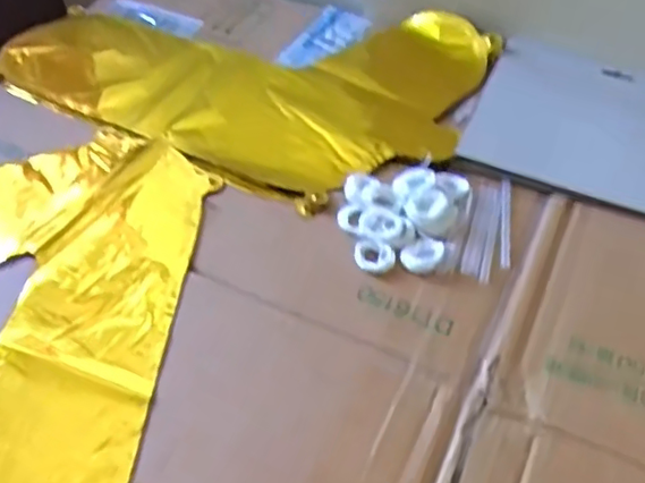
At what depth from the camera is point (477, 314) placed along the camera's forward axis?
1.377 ft

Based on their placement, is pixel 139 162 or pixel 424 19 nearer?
pixel 139 162

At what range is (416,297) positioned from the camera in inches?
16.88

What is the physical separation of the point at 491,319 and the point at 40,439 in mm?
279

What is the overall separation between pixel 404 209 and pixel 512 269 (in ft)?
0.275

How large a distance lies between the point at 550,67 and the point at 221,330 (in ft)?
1.207

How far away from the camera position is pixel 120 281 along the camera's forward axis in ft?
1.459

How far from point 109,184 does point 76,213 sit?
0.113ft

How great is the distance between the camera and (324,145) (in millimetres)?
520

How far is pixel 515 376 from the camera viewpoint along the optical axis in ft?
1.281

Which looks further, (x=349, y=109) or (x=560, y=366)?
(x=349, y=109)

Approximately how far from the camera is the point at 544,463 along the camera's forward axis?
35.6 cm

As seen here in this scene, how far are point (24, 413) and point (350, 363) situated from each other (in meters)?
0.193

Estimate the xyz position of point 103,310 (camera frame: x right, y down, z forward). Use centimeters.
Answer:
(-14.1, 4.4, 43.1)

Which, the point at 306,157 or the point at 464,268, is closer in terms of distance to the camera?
the point at 464,268

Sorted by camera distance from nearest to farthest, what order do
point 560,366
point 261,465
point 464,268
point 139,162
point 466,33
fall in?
point 261,465
point 560,366
point 464,268
point 139,162
point 466,33

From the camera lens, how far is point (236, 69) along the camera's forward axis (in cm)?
58.6

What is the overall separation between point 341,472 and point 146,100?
0.362 m

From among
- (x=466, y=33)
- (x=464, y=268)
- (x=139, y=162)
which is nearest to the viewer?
(x=464, y=268)

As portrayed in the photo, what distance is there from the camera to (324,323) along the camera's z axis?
413mm

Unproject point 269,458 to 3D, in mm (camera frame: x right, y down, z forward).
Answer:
(-29, 117, 358)

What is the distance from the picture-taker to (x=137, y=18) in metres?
0.637

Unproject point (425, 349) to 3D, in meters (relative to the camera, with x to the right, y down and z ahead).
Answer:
(0.063, 0.066, 0.403)
